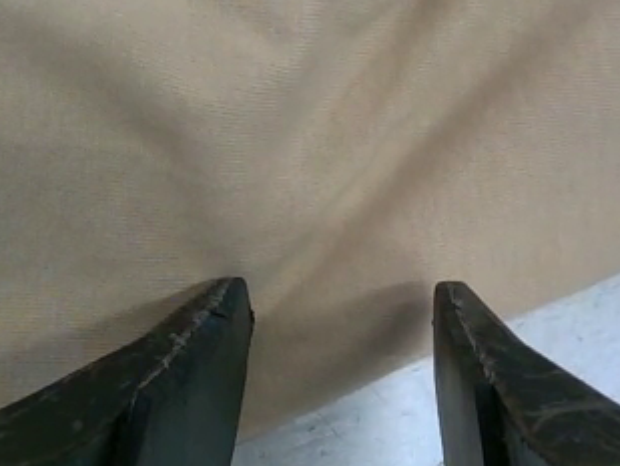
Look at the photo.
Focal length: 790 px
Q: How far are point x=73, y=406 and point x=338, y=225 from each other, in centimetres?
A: 7.9 cm
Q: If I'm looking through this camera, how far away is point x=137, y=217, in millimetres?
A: 137 mm
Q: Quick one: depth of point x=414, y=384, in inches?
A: 6.9 in
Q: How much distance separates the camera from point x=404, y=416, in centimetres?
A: 17.5 cm
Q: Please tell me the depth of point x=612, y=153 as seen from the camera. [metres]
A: 0.178 m
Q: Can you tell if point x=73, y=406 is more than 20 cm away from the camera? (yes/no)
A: No
